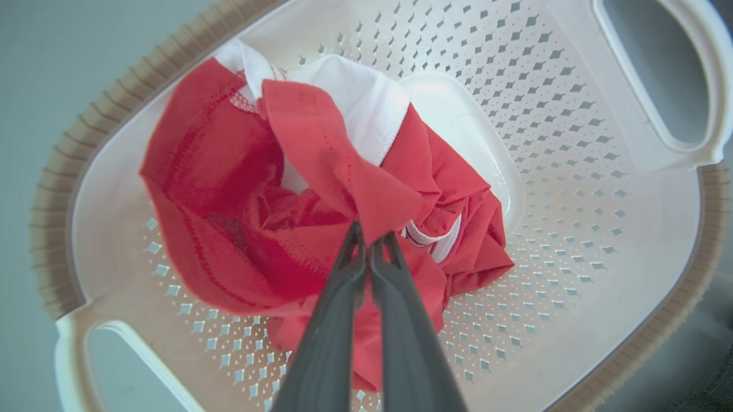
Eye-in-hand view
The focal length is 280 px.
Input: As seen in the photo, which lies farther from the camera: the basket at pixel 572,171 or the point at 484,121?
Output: The point at 484,121
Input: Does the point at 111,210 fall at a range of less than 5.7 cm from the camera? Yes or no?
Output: No
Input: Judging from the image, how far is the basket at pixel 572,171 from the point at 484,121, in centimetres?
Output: 7.7 cm
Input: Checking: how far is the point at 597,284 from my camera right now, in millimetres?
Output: 158 mm
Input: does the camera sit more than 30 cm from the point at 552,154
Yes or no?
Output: No
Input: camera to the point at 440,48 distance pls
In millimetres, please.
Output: 203 mm
